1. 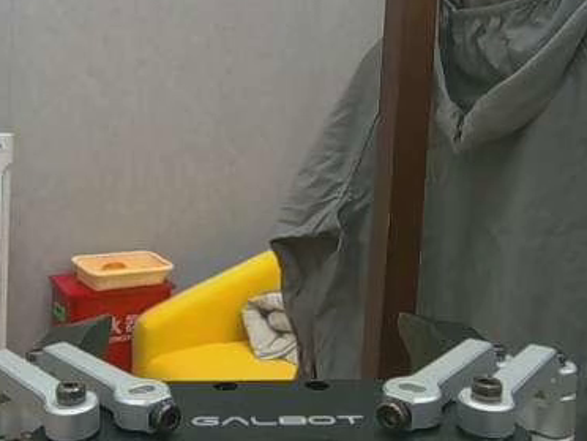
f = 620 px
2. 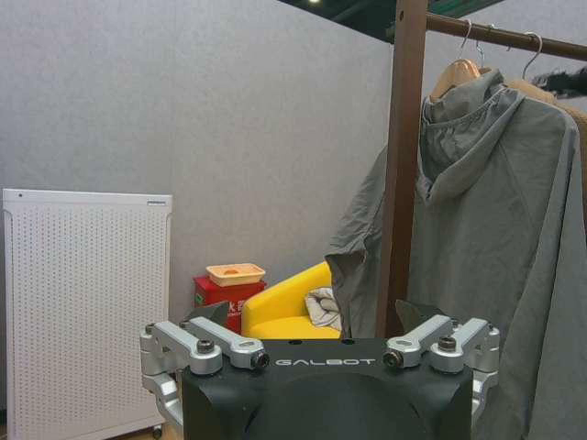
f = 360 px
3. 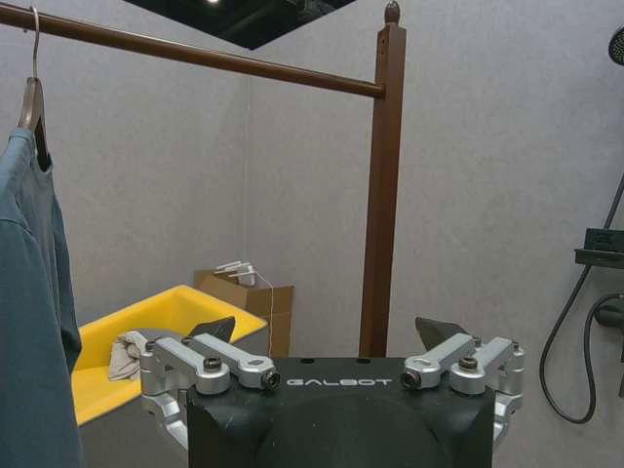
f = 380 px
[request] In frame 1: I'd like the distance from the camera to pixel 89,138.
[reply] 6.4 feet
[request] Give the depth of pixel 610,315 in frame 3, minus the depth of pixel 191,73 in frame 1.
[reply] -3.7 feet
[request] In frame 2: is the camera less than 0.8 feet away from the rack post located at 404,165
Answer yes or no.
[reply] No
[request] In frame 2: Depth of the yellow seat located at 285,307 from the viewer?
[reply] 6.4 feet
